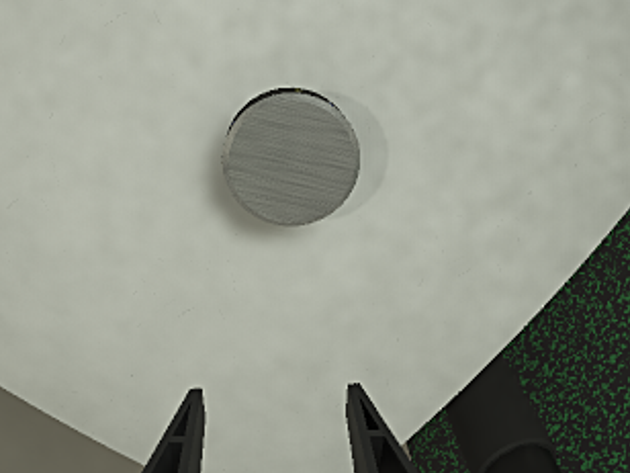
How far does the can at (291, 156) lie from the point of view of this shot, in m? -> 0.330 meters.
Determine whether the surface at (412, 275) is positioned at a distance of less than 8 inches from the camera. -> No.
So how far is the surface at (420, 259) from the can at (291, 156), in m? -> 0.134 meters.
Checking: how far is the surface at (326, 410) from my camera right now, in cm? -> 45.2 centimeters.
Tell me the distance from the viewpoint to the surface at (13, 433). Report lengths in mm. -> 1258 millimeters.
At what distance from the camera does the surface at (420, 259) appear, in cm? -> 40.4 centimeters.
